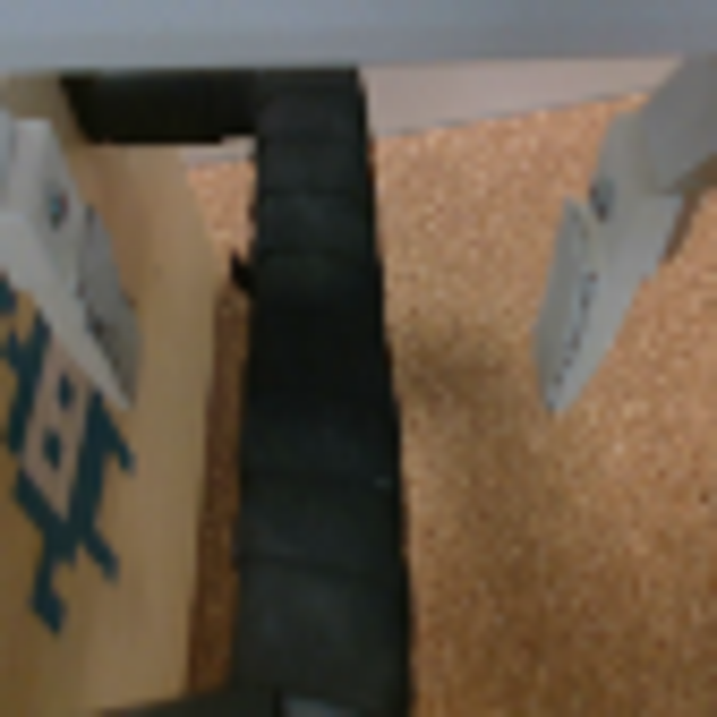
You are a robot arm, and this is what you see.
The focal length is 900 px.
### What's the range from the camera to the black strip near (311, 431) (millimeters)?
It's roughly 154 mm from the lens.

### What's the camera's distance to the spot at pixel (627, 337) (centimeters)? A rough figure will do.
Maybe 34 cm.

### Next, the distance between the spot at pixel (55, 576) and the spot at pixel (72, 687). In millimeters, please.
I get 26 mm.

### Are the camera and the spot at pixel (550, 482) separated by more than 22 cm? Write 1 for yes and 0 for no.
1

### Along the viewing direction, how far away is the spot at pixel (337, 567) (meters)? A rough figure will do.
Approximately 0.14 m.

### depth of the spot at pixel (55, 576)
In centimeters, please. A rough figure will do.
Roughly 19 cm.

